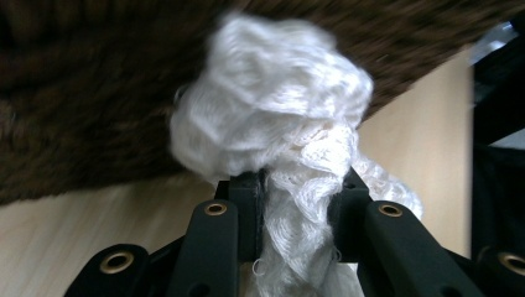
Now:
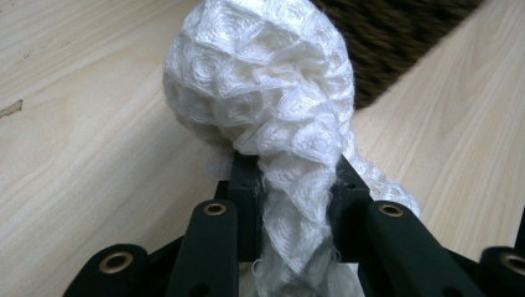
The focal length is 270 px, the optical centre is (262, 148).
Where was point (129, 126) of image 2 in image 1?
out of view
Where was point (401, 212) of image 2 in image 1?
on the gripper
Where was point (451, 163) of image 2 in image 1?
out of view
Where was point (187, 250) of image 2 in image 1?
on the gripper
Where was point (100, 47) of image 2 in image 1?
out of view
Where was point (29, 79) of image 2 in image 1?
out of view
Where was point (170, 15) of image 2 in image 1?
out of view
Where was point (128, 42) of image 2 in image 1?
out of view
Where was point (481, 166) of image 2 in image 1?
out of view
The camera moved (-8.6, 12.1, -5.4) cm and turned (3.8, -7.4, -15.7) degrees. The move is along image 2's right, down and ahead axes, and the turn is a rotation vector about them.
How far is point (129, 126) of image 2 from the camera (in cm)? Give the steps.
Same point in image 1: out of view, so can't triangulate
Estimated depth ≈ 14.2 cm
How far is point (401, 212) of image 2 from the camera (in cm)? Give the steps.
Same point in image 1: it moves with the camera, so can't triangulate
Estimated depth ≈ 6.8 cm
